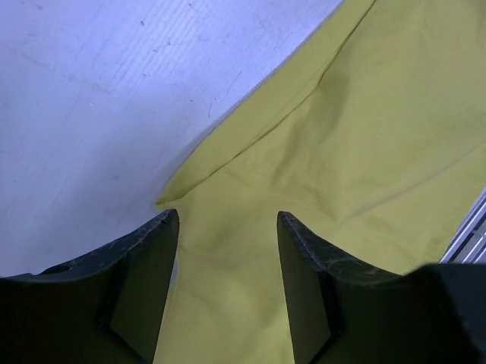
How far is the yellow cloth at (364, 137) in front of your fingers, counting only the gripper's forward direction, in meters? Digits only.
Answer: 0.094
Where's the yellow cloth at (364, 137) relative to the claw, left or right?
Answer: right
